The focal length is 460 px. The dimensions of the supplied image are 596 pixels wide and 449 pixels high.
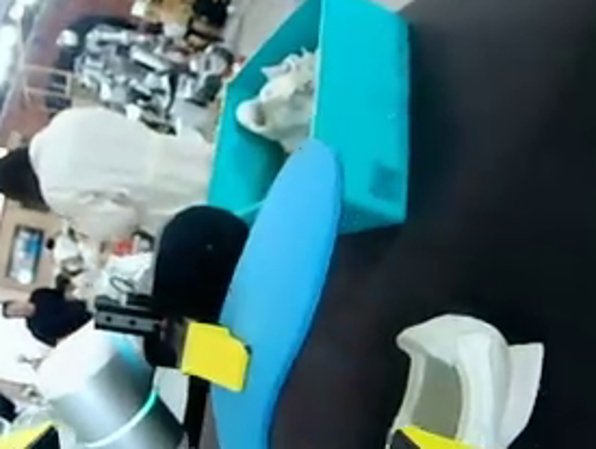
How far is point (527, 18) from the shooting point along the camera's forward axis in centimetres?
41.3

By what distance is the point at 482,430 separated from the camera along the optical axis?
0.29 meters

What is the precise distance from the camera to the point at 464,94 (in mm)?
489

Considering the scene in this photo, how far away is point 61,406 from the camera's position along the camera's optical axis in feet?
1.23

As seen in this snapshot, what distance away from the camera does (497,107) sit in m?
0.44

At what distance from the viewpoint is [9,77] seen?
220.26 inches

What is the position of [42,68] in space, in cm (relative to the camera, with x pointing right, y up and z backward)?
(-368.4, 243.5, -575.7)

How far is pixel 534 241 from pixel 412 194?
18.7 cm

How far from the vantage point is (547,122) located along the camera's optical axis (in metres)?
0.38

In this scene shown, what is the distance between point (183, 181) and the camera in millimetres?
1455

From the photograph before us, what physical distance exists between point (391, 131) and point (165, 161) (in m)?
1.05

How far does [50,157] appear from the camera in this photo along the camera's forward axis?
1289 mm

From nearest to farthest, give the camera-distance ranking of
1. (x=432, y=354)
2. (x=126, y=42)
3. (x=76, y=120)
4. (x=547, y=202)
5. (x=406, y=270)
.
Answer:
(x=432, y=354), (x=547, y=202), (x=406, y=270), (x=76, y=120), (x=126, y=42)

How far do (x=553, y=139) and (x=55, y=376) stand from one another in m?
0.53

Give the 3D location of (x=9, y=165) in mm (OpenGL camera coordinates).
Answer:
(-953, 219, -1307)

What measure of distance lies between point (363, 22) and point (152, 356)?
0.49 m

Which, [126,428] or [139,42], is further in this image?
[139,42]

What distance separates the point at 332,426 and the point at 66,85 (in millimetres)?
6846

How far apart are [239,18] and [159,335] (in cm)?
485.4

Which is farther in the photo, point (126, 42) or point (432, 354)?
point (126, 42)

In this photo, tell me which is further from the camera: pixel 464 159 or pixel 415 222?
pixel 415 222

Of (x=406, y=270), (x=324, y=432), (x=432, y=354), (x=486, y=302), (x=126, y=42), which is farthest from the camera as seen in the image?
(x=126, y=42)

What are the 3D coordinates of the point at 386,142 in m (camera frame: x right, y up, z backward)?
(0.109, 0.100, -0.541)
